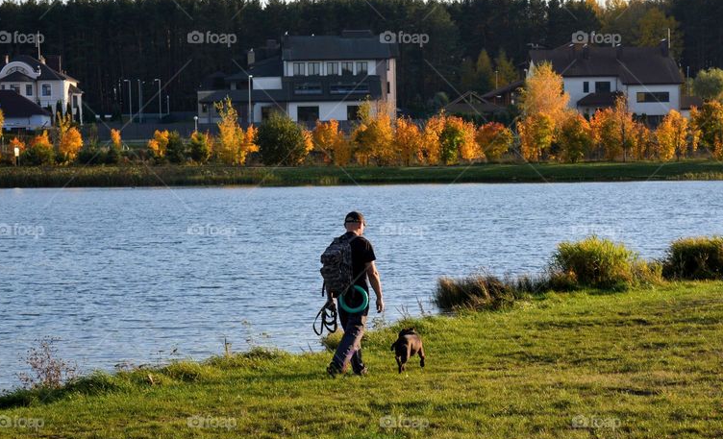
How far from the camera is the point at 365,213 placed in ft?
207

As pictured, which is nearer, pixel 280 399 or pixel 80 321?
pixel 280 399

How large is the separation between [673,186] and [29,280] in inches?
2074

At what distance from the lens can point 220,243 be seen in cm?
4761

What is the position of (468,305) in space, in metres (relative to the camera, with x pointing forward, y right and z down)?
(23.00, 2.23, 1.80)

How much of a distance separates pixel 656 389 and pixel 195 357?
9.47 metres

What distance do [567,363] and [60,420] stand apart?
263 inches

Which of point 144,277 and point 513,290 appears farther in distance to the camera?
point 144,277

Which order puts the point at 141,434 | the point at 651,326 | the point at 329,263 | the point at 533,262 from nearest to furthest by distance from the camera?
the point at 141,434 < the point at 329,263 < the point at 651,326 < the point at 533,262

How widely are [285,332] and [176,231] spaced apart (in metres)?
33.2

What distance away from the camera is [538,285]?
24010mm

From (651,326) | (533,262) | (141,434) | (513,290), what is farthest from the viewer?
(533,262)

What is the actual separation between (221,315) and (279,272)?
9.27 m

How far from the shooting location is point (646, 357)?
1503cm

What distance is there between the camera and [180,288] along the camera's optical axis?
31925mm

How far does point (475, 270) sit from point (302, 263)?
7518mm

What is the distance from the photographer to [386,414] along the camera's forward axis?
12231mm

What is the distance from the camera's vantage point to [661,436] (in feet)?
34.9

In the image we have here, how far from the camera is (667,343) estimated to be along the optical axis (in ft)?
52.7

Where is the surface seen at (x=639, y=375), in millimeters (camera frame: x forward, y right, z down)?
(13780, 3480, 1948)

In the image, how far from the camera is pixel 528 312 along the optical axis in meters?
20.5

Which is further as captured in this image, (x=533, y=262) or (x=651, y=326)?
(x=533, y=262)

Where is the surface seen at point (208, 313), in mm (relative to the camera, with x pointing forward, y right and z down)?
(26452, -3648, 2243)
